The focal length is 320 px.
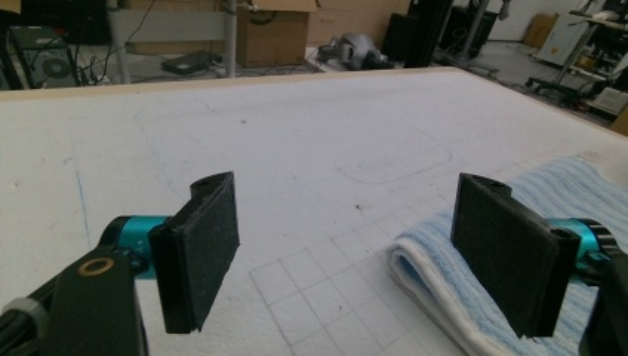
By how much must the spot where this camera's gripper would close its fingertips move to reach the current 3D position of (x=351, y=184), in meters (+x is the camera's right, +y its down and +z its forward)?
(0.022, -0.002, 0.156)

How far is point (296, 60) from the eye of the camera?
2570 millimetres

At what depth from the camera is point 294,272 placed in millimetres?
188

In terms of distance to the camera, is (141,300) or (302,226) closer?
(141,300)

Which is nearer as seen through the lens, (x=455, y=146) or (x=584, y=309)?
(x=584, y=309)

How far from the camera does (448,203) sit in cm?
26.9

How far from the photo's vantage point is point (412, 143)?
352 millimetres

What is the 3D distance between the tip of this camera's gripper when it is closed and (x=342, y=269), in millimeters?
95

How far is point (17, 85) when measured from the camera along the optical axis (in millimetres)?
1159

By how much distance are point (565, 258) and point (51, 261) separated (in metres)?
0.219

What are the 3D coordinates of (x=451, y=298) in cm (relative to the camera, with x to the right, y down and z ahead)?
(7.2, 6.4, 17.0)

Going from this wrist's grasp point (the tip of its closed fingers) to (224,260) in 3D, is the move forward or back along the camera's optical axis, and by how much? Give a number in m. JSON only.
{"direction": "back", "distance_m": 0.025}

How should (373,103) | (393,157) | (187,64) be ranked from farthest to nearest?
(187,64), (373,103), (393,157)

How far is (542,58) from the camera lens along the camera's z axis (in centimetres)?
370.7

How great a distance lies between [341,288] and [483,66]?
12.475 feet

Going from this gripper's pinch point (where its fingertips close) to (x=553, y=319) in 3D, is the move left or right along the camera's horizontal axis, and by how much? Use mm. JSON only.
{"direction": "right", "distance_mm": 41}

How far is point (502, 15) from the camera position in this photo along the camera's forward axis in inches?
133.94

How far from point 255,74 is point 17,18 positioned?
139.5 centimetres

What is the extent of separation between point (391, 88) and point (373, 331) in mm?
402

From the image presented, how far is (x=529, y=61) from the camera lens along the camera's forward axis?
151.68 inches

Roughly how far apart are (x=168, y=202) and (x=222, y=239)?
151 millimetres

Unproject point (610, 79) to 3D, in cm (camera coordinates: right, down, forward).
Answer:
(267.1, -88.8, 287.6)

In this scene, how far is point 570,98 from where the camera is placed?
2.948 meters

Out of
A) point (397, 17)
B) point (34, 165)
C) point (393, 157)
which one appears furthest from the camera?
point (397, 17)

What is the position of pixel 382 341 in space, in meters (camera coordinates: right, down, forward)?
(0.035, 0.083, 0.162)

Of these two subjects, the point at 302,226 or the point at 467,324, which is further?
the point at 302,226

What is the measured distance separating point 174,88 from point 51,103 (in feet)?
0.377
